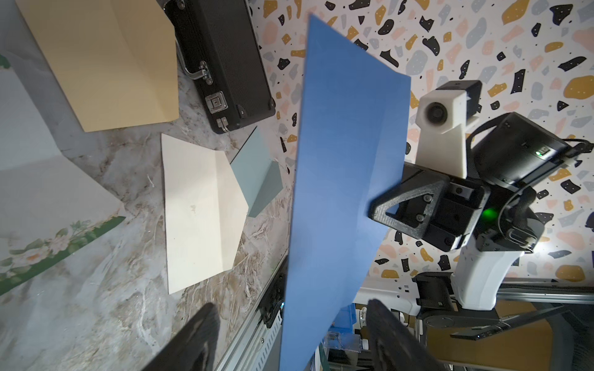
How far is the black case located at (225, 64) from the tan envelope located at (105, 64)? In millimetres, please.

170 mm

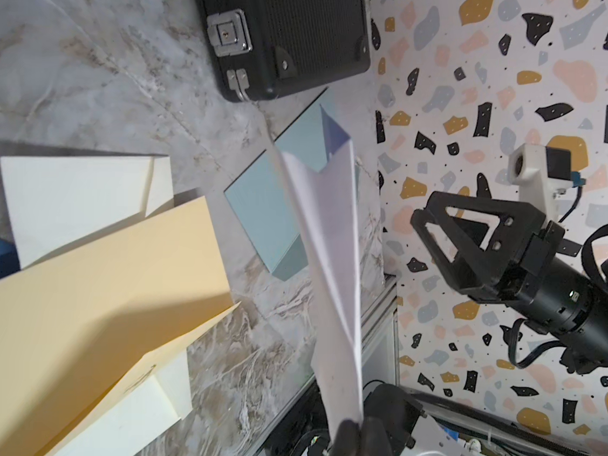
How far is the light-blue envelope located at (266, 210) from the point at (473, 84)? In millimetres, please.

391 mm

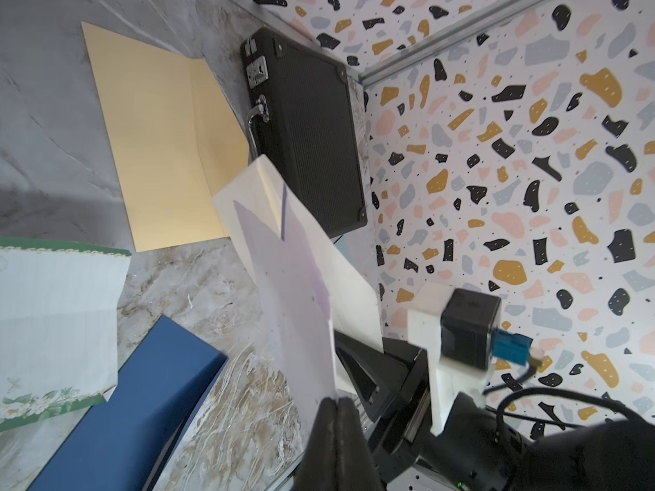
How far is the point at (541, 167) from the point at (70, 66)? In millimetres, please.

721 mm

